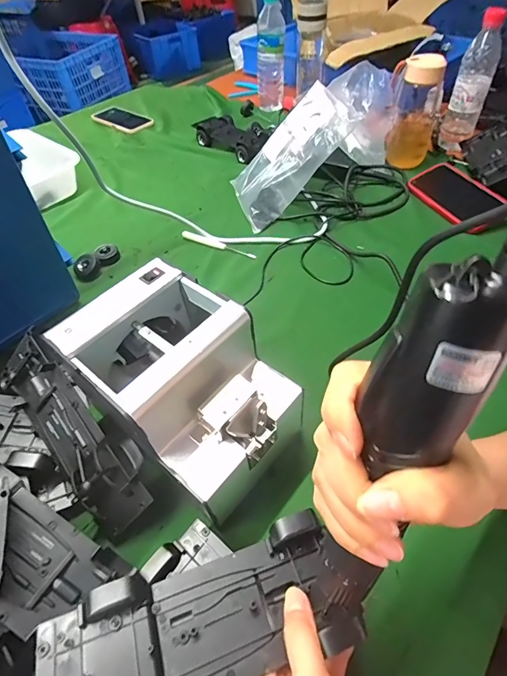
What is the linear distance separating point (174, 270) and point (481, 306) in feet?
0.891

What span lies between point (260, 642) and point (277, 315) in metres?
0.356

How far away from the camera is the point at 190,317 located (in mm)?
393

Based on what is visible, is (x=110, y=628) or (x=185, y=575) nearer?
(x=110, y=628)

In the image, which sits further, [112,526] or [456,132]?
[456,132]

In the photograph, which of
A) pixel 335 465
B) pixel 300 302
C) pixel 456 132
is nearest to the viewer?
pixel 335 465

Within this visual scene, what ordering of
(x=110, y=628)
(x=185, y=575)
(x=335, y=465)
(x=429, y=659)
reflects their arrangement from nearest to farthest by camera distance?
(x=335, y=465) → (x=110, y=628) → (x=185, y=575) → (x=429, y=659)

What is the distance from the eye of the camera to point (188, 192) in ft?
2.444

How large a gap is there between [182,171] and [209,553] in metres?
0.715

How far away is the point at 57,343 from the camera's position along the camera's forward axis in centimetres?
30.1

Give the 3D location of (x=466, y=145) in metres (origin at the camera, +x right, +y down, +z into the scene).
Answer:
(0.419, -0.378, 0.723)

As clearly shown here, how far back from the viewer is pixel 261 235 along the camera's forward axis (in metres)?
0.614

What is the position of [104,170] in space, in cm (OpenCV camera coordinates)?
(-31.0, -34.9, 78.2)

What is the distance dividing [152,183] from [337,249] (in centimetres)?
44.2

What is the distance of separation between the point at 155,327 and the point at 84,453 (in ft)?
0.422

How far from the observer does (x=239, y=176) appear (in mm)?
706

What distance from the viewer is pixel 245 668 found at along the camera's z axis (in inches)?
9.16

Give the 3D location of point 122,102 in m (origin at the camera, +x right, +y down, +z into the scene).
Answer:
(-0.363, -0.654, 1.040)

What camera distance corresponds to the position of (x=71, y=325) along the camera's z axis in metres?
0.312

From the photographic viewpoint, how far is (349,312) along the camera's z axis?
485 mm

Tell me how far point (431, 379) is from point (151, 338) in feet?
0.788

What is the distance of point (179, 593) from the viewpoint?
25.5 cm

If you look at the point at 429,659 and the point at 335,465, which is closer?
the point at 335,465
